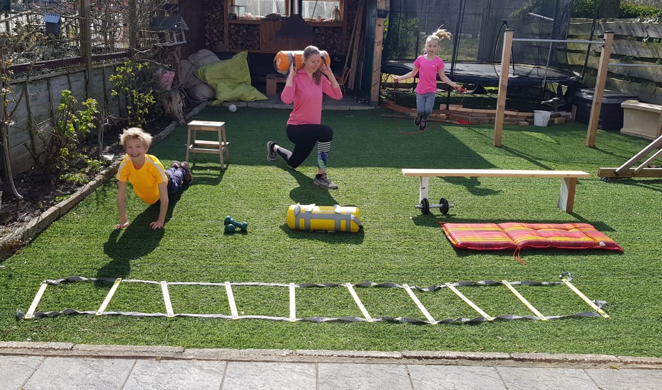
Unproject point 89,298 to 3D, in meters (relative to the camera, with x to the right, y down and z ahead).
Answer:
(-1.62, 0.69, 3.79)

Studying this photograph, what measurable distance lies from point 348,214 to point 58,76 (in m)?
4.21

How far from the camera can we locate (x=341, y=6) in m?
15.3

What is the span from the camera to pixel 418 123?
9026 mm

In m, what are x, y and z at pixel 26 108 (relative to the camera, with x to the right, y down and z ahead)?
(-3.27, -0.93, 6.07)

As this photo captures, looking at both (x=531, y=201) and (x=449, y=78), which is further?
(x=449, y=78)

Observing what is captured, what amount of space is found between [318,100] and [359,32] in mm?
8677

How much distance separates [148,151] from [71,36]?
1.82 metres

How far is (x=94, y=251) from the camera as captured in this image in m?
4.54

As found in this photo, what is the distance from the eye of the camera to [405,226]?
17.7 ft

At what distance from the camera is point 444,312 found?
3.77m

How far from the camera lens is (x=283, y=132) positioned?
9.73m

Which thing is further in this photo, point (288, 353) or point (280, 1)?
point (280, 1)

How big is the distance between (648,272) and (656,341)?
119 centimetres

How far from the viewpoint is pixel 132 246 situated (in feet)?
15.3

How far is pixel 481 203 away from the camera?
6143 millimetres

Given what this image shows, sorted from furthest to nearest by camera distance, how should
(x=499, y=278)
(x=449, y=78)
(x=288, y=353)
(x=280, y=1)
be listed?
(x=280, y=1) > (x=449, y=78) > (x=499, y=278) > (x=288, y=353)

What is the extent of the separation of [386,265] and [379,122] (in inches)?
267

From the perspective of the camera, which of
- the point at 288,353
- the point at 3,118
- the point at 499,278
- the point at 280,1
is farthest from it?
the point at 280,1

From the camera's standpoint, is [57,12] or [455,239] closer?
[455,239]

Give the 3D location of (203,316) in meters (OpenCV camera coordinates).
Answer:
(-0.81, 0.77, 3.59)

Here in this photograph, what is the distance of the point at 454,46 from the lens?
12.7 metres

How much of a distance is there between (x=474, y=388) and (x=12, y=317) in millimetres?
2810
